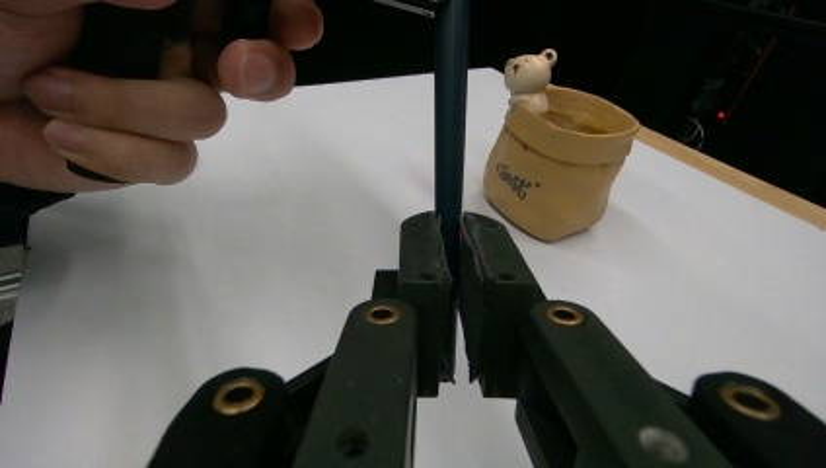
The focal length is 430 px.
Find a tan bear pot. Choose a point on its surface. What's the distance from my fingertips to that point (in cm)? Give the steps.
Where the fingertips would meet: at (445, 258), depth ≈ 11.2 cm
Tan bear pot: at (560, 151), depth ≈ 23.8 cm
Forward = object depth − fingertip depth = 23.8 − 11.2 = 12.6 cm
Right of the fingertips ≈ 7.4 cm
Down from the fingertips ≈ -5.3 cm
Straight-line distance = √(forward² + right² + down²) = √(12.6² + 7.4² + (-5.3)²) = 15.5 cm
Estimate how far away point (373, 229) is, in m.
0.269
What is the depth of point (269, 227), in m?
0.259
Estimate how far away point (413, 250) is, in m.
0.087
